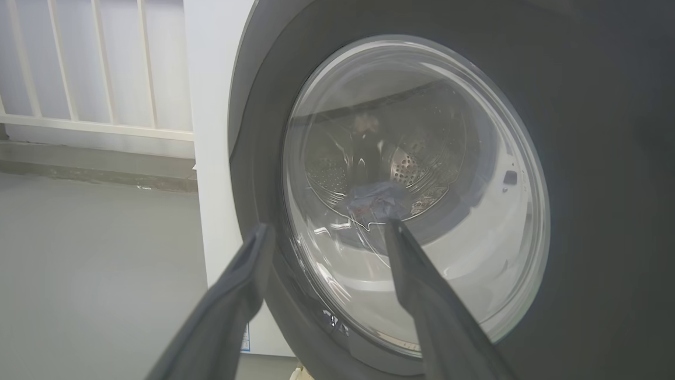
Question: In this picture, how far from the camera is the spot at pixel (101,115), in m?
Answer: 1.22 metres

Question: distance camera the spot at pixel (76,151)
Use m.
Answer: 1.31 metres

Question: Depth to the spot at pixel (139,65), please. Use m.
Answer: 1.15 metres

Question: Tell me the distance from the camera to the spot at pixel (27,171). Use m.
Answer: 1.22 metres

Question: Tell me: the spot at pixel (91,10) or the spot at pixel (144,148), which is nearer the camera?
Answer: the spot at pixel (91,10)

